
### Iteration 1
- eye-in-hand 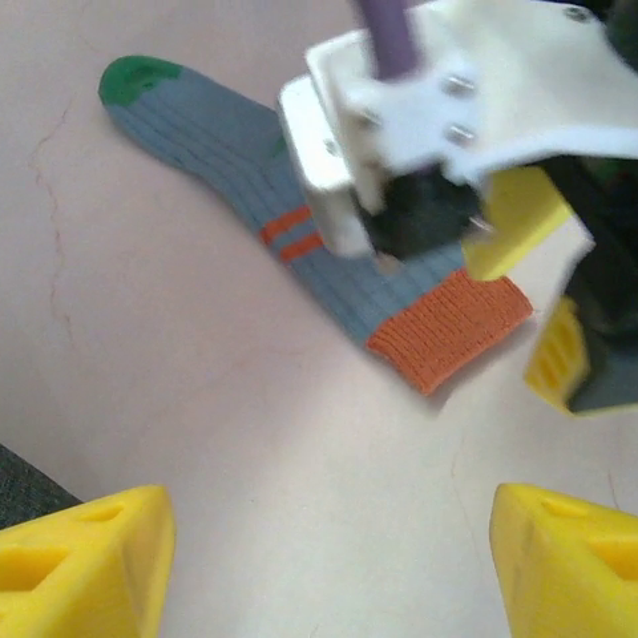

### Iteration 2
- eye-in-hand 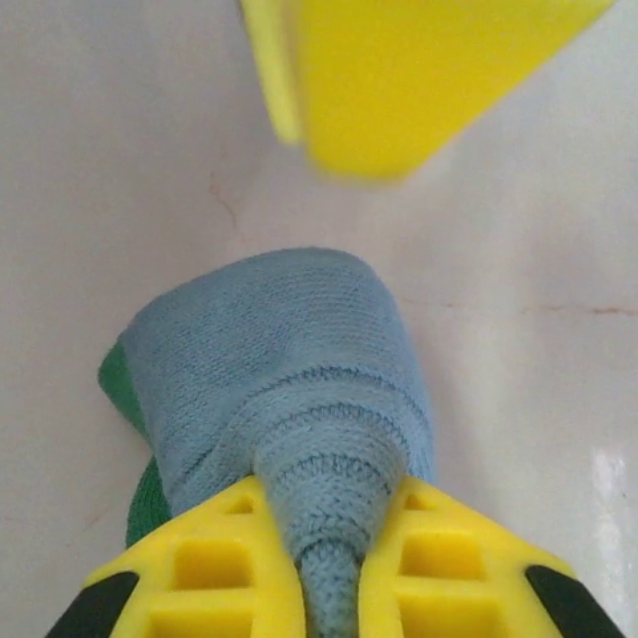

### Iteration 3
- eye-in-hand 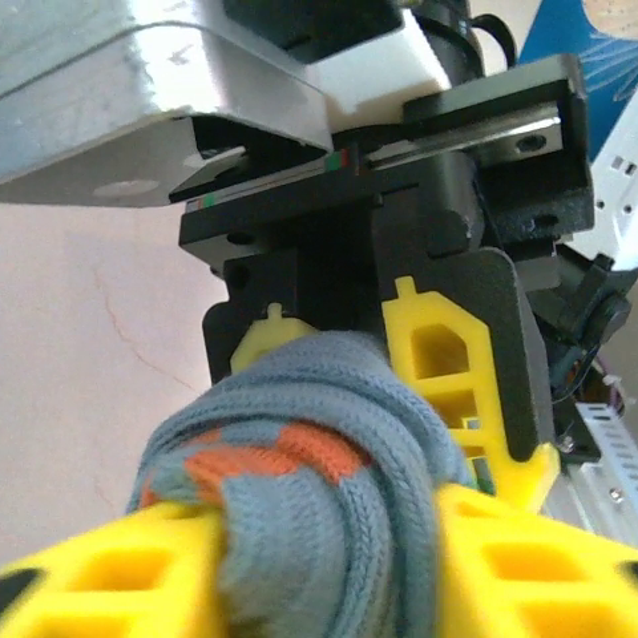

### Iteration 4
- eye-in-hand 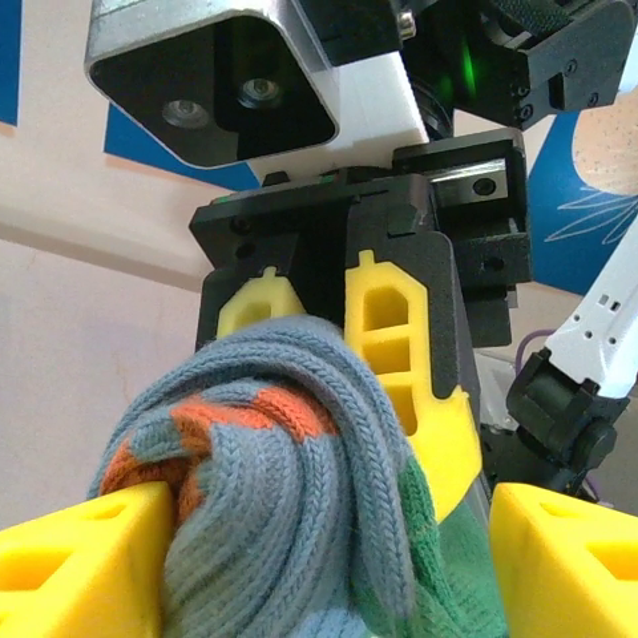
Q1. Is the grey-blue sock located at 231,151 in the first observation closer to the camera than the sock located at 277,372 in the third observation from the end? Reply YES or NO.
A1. NO

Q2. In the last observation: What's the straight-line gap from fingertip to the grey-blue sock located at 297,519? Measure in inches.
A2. approx. 0.7 in

